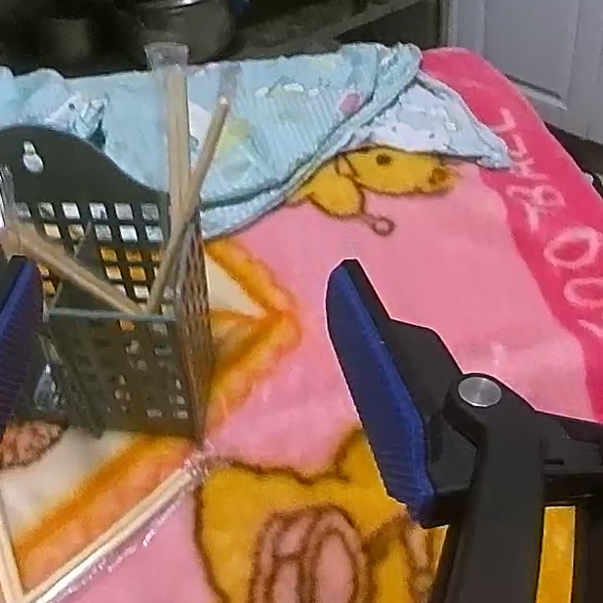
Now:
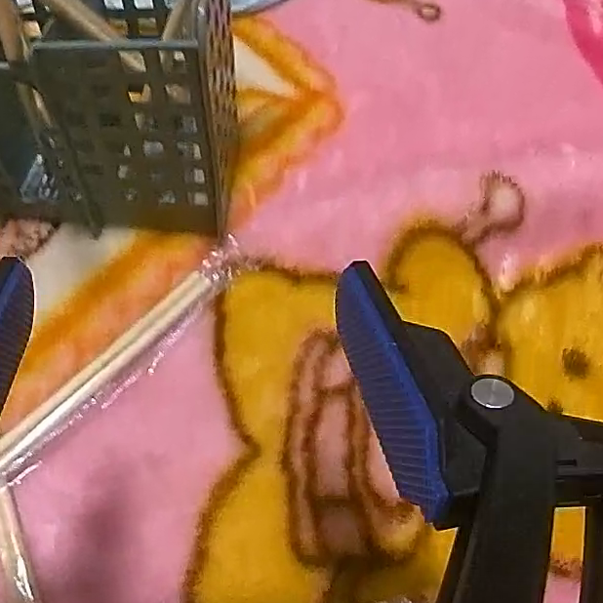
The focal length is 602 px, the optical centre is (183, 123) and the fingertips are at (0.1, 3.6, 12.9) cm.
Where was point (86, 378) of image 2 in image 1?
[94, 548]
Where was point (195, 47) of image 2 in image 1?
[174, 319]
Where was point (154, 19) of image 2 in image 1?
[143, 269]
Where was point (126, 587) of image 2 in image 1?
out of view
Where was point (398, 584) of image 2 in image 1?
out of view
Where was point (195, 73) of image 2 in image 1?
[175, 335]
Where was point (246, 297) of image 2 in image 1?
[219, 488]
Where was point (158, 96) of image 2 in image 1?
[143, 330]
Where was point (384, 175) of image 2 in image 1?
[335, 386]
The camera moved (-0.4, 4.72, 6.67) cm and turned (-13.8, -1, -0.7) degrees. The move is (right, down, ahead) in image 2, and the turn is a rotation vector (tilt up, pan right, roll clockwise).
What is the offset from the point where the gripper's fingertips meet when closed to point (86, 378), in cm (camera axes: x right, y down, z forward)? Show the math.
Match in image 1: (94, 548)
Lens distortion: too large to triangulate
Estimated depth ≈ 21.3 cm
Right of the camera ≈ -3.7 cm
Down from the camera ≈ 9.7 cm
From the fingertips = (right, down, depth) - fingertips = (-3.7, 9.7, 21.3) - (0.1, 3.6, 12.9) = (-3.8, 6.1, 8.4) cm
Between the fingers? no
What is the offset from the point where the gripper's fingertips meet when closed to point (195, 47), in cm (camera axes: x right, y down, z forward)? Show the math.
Match in image 1: (174, 319)
Lens distortion: too large to triangulate
Estimated depth ≈ 19.3 cm
Right of the camera = (x - centre x) × depth / focal length = (195 - 183) × 19.3 / 602 = 0.4 cm
Down from the camera = (y - centre y) × depth / focal length = (47 - 123) × 19.3 / 602 = -2.4 cm
From the fingertips = (right, down, depth) - fingertips = (0.4, -2.4, 19.3) - (0.1, 3.6, 12.9) = (0.3, -6.0, 6.4) cm
Between the fingers? no
